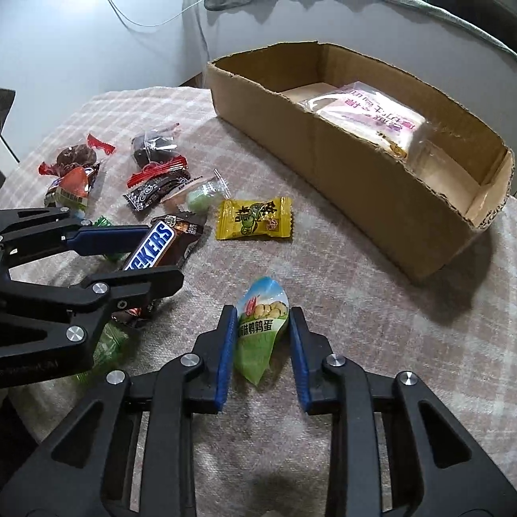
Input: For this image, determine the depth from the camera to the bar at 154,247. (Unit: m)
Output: 0.13
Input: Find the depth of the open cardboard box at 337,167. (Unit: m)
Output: 0.13
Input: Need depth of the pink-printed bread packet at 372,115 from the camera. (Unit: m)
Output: 0.15
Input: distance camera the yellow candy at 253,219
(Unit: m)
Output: 0.15
